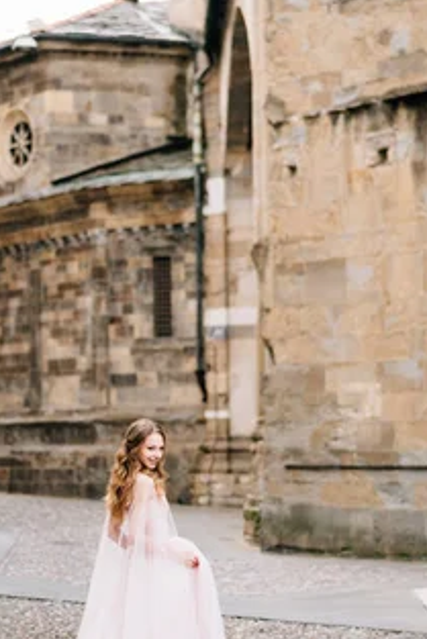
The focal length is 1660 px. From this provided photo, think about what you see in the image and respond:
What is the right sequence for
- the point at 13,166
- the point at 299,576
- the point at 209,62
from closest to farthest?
1. the point at 299,576
2. the point at 209,62
3. the point at 13,166

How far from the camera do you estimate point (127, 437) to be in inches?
301

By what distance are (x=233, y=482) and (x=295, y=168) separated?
13036 millimetres

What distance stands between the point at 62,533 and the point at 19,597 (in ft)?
30.3

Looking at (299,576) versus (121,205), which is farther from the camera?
(121,205)

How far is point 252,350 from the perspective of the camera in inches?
1281

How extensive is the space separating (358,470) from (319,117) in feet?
14.0

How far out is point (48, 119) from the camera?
124ft

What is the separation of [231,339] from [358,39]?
44.9 feet

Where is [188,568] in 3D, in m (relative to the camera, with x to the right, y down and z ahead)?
(-0.11, 1.13, 7.57)

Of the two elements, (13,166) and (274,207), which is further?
(13,166)

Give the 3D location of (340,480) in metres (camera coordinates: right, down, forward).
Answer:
(1.49, 1.90, 19.67)

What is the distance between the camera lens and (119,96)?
3816cm

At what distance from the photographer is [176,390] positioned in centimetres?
3431

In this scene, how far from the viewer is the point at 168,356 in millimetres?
34437

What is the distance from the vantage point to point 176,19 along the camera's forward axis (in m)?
39.4

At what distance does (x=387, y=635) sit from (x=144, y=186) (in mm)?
23298

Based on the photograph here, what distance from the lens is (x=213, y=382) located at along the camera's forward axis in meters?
33.0

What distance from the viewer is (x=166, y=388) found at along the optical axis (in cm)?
3443

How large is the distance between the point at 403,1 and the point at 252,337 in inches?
550

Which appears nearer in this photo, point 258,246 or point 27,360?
point 258,246

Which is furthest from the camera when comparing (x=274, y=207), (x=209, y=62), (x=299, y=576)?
(x=209, y=62)

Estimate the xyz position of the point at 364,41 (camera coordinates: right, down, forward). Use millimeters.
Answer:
(1791, -3290, 19649)
